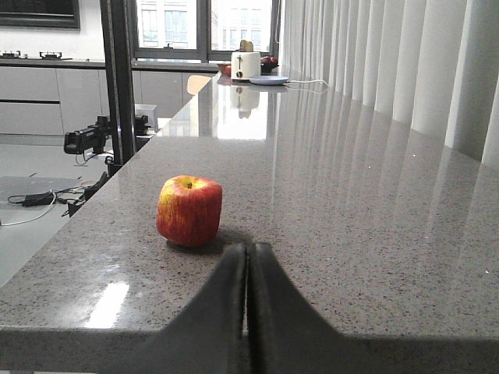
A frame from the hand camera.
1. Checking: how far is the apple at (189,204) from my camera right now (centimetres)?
36.8
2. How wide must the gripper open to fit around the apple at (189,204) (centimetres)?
6.1
